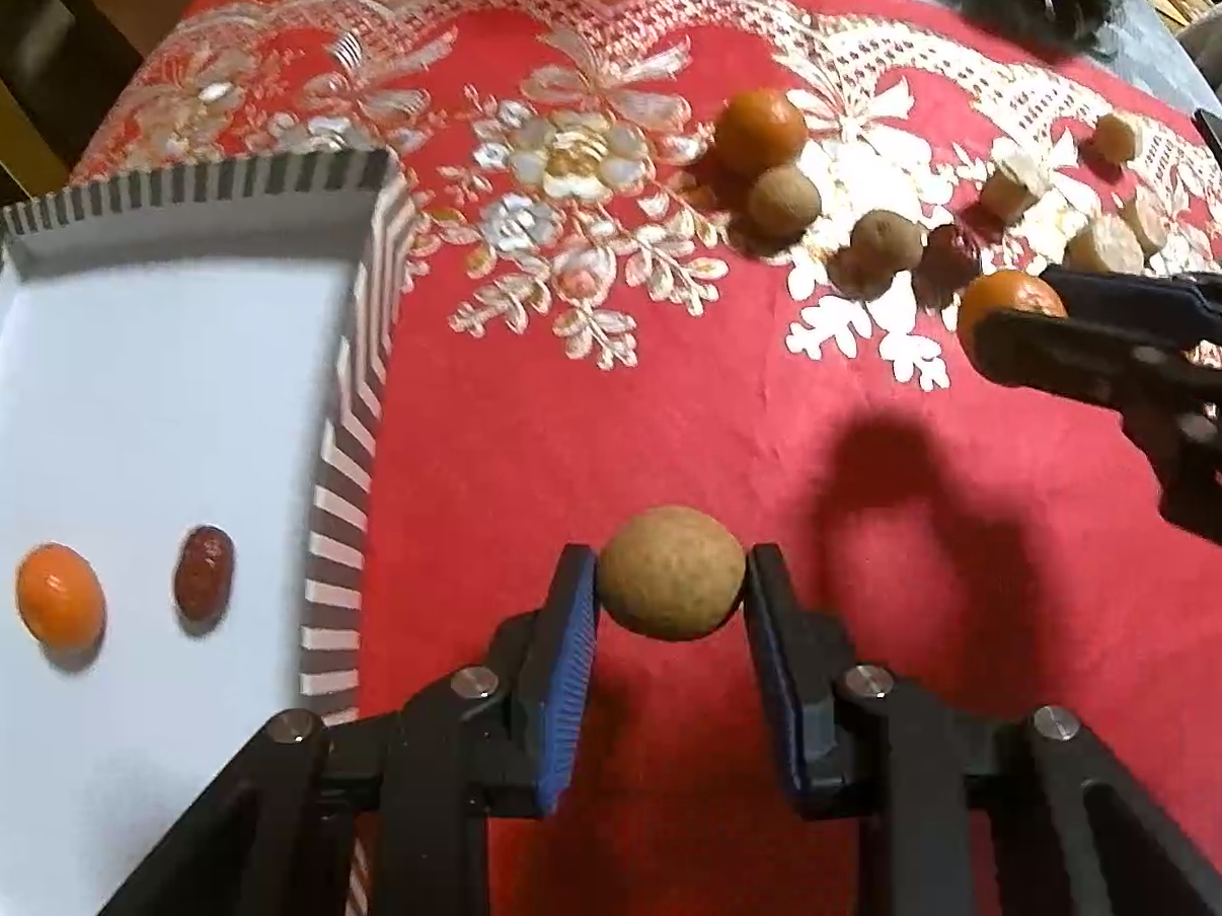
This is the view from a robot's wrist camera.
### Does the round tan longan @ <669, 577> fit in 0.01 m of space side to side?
No

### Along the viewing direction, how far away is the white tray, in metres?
0.165 m

